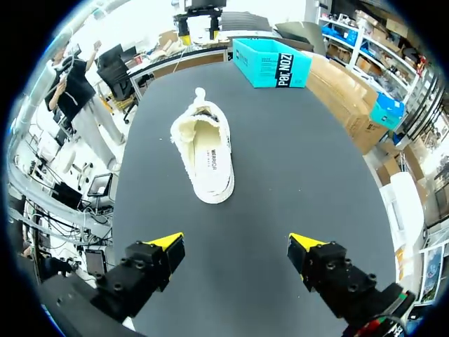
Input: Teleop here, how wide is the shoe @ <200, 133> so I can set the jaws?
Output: 8.9 centimetres.
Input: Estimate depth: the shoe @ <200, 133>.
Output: 30.7 centimetres.
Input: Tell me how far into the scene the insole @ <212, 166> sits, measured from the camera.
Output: 28.0 centimetres.
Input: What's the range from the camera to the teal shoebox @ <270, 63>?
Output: 36.3 centimetres.
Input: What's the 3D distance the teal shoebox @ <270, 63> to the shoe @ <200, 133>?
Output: 34.3 centimetres.
